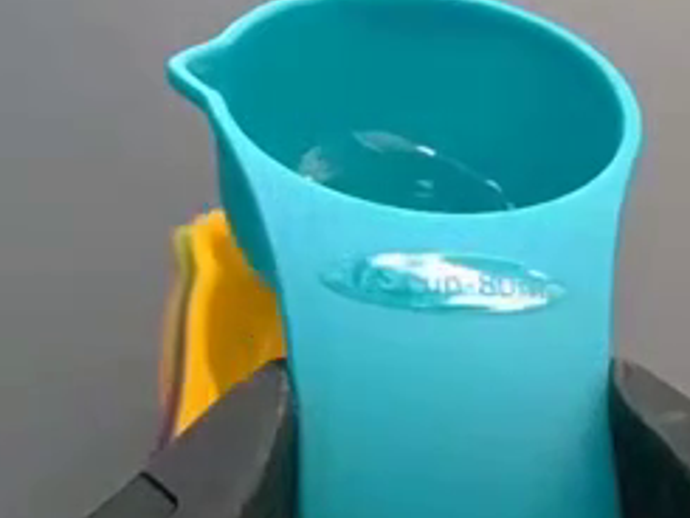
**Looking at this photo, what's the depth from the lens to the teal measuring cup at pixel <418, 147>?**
Approximately 0.160 m.

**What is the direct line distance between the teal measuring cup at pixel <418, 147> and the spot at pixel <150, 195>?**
0.117 m

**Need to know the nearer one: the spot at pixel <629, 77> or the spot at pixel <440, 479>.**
The spot at pixel <440, 479>, it seems.

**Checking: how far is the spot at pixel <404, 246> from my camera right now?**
Looks like 0.105 m.

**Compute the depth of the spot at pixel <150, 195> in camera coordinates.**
About 0.257 m from the camera.

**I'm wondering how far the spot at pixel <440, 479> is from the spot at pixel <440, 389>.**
Around 0.009 m.

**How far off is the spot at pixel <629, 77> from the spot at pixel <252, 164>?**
Roughly 0.201 m in a straight line.

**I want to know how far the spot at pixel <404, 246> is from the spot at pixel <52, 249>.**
It comes to 0.165 m.

